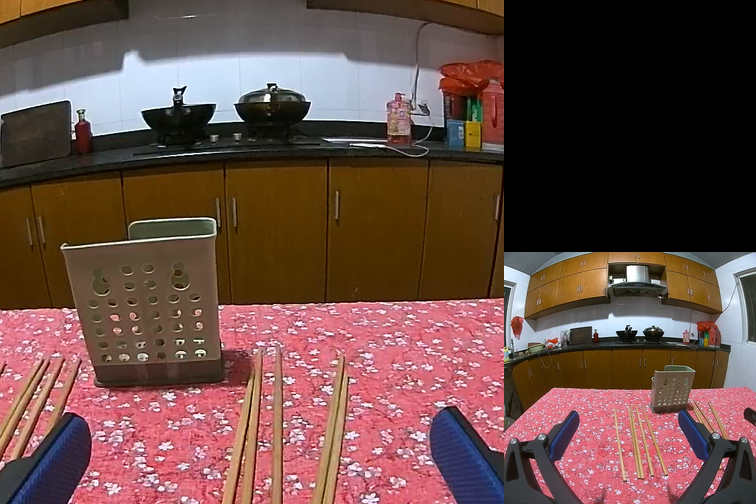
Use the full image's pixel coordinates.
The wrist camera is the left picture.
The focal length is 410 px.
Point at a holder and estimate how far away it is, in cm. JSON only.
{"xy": [144, 310], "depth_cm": 34.6}
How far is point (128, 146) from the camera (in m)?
1.856
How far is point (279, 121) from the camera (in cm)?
157.8
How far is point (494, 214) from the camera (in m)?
1.549
